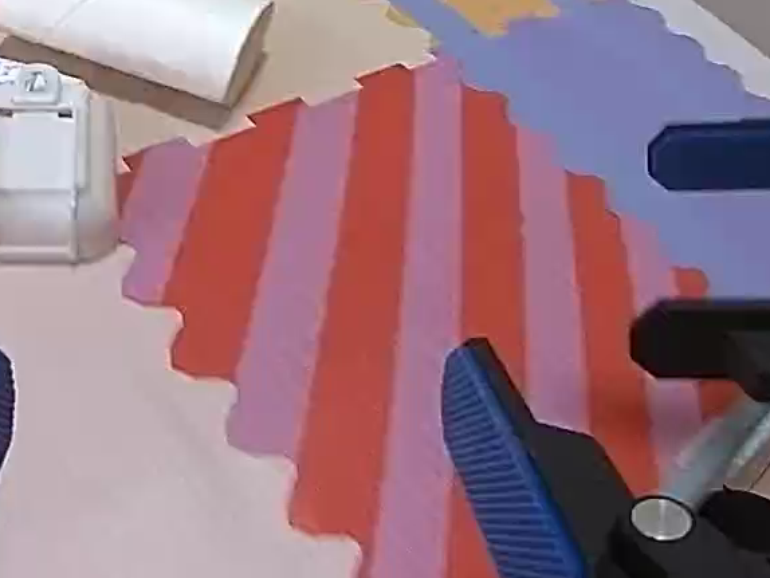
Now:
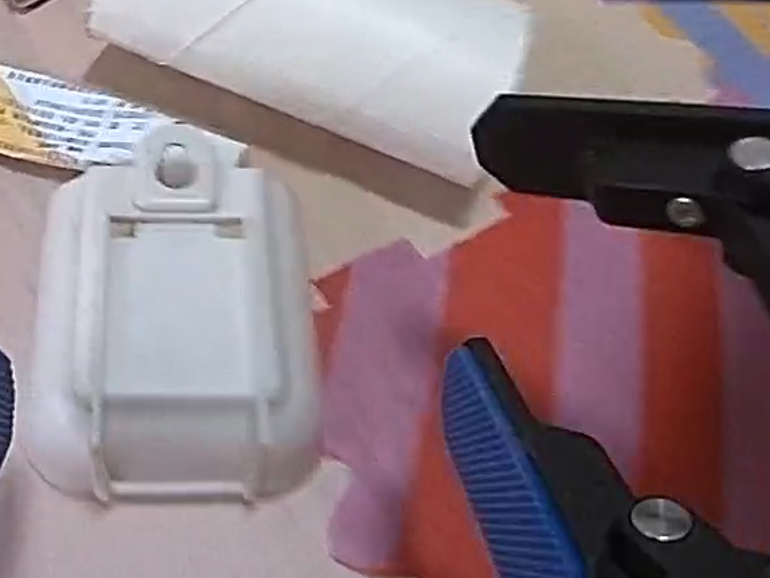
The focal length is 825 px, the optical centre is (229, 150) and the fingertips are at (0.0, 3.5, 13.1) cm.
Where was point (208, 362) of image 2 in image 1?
[46, 175]
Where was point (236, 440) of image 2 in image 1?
[60, 215]
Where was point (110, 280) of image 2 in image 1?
out of view
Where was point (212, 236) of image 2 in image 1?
[55, 118]
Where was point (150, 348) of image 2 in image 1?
[15, 171]
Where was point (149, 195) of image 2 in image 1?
[19, 96]
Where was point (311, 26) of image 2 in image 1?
[121, 11]
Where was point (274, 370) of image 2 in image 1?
[83, 183]
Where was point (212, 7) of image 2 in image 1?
[63, 3]
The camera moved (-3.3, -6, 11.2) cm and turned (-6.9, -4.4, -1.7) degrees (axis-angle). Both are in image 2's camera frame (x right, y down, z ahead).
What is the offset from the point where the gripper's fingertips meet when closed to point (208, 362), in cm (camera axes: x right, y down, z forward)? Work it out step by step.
In image 1: (46, 175)
Lens distortion: small
Corrected for the turn = (46, 175) rotated by (6.9, 4.4, 1.7) degrees = (112, 71)
Disparity in y = 71 - 362 = -291 px
Pixels from centre = 71 - 150 = -79 px
Depth = (focal length * move down - pixels from centre * move ahead) / disparity = (825 * (-6) - (-79) * 11.2) / (-291) = (-4950 - (-884.8)) / (-291) = -4065.2 / (-291) = 14.0 cm
Right of the camera = (x - centre x) * depth / focal length = (208 - 229) * 14.0 / 825 = -0.4 cm
Down from the camera = (y - centre y) * depth / focal length = (362 - 150) * 14.0 / 825 = 3.6 cm
Offset = (right, down, depth) - fingertips = (-0.4, 3.6, 14.0) - (0.0, 3.5, 13.1) = (-0.4, 0.1, 0.9) cm
Would the fingertips close on that exact spot? maybe
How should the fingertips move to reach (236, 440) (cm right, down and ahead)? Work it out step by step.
In image 1: (60, 215)
Lens distortion: small
Corrected for the turn = (60, 215) rotated by (6.9, 4.4, 1.7) degrees = (125, 111)
Disparity in y = 111 - 440 = -329 px
Pixels from centre = 111 - 150 = -39 px
Depth = (focal length * move down - pixels from centre * move ahead) / disparity = (825 * (-6) - (-39) * 11.2) / (-329) = (-4950 - (-436.8)) / (-329) = -4513.2 / (-329) = 13.7 cm
Right of the camera ~ 0.1 cm
Down from the camera ~ 5.0 cm
Offset = (right, down, depth) - fingertips = (0.1, 5.0, 13.7) - (0.0, 3.5, 13.1) = (0.1, 1.5, 0.6) cm
Would the fingertips close on that exact spot? maybe
